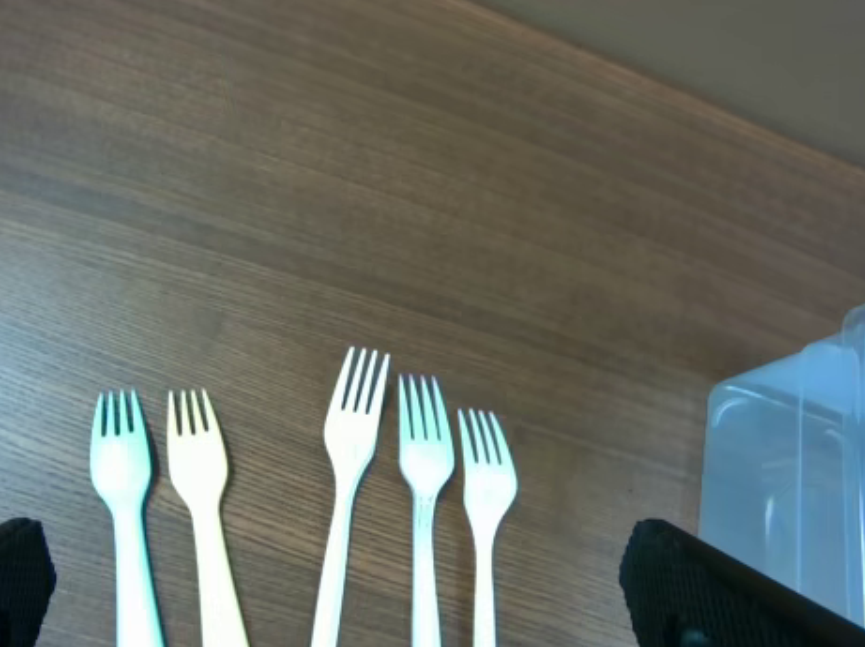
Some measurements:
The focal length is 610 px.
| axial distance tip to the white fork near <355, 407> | 19.2 cm |
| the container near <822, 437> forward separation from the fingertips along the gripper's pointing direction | 15.1 cm |
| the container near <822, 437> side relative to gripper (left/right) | right |
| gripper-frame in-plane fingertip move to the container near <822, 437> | 21.5 cm right and 8.8 cm down |
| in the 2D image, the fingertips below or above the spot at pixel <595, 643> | above |
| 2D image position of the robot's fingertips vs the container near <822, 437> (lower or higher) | lower |
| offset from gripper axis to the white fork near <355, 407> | 0.7 cm right and 9.8 cm down |
